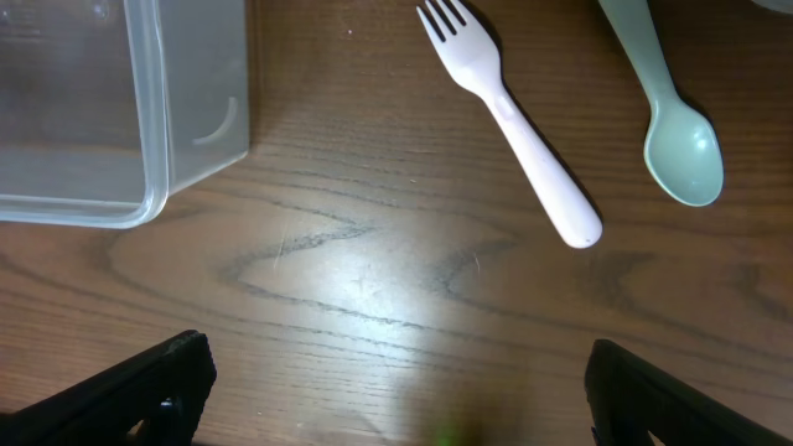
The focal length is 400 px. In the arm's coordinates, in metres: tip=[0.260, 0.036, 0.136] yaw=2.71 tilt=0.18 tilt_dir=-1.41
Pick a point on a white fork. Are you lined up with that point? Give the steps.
White fork: pixel (464, 43)
Where the gripper would land: (419, 210)
Gap right in the image ≈ 0.021 m
Gap up in the image ≈ 0.090 m
Image right, in the arm's axes = (cos(yaw), sin(yaw)) = (cos(2.71), sin(2.71)) = (-0.908, 0.418)
Image up, in the arm's axes = (-sin(yaw), cos(yaw)) = (-0.418, -0.908)
Move = gap right * image right + gap up * image up = 0.021 * (-0.908, 0.418) + 0.090 * (-0.418, -0.908) = (-0.057, -0.073) m
New position = tip + move = (0.260, 0.036) + (-0.057, -0.073) = (0.203, -0.037) m
Distance to move = sqrt((-0.057)^2 + (-0.073)^2) = 0.093 m
Lined up (within 0.02 m)? 0.093 >= 0.02, so no
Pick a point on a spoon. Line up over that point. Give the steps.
Spoon: pixel (682, 144)
Where the gripper would land: (419, 210)
Gap right in the image ≈ 0.132 m
Gap up in the image ≈ 0.043 m
Image right, in the arm's axes = (cos(yaw), sin(yaw)) = (cos(2.71), sin(2.71)) = (-0.908, 0.418)
Image up, in the arm's axes = (-sin(yaw), cos(yaw)) = (-0.418, -0.908)
Move = gap right * image right + gap up * image up = 0.132 * (-0.908, 0.418) + 0.043 * (-0.418, -0.908) = (-0.138, 0.016) m
New position = tip + move = (0.260, 0.036) + (-0.138, 0.016) = (0.122, 0.052) m
Distance to move = sqrt((-0.138)^2 + 0.016^2) = 0.139 m
Lined up before moving (within 0.02 m)? 0.139 >= 0.02, so no
